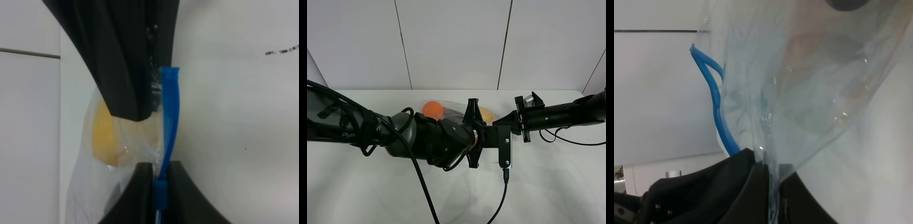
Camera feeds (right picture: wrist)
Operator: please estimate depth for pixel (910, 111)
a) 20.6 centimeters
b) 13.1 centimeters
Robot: a
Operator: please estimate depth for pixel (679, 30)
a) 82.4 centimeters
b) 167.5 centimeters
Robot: a
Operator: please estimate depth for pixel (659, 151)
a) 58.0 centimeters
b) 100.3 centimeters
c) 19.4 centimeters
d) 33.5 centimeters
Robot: b
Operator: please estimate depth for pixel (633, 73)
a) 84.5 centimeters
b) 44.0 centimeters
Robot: a
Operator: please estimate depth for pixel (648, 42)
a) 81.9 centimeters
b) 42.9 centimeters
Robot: a
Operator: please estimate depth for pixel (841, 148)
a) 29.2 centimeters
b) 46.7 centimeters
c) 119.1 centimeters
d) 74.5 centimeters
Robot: a
